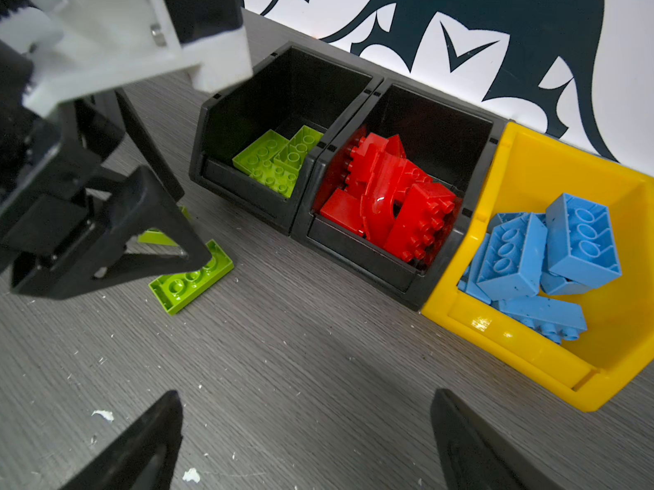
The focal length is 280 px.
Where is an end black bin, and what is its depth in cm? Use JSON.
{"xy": [300, 90], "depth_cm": 34.4}
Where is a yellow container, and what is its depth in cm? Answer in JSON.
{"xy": [584, 370], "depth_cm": 17.6}
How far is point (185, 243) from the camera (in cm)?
15.0
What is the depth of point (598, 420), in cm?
20.4
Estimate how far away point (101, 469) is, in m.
0.06
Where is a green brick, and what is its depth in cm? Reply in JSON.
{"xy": [259, 153], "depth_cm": 30.5}
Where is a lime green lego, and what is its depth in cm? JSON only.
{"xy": [179, 287], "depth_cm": 23.8}
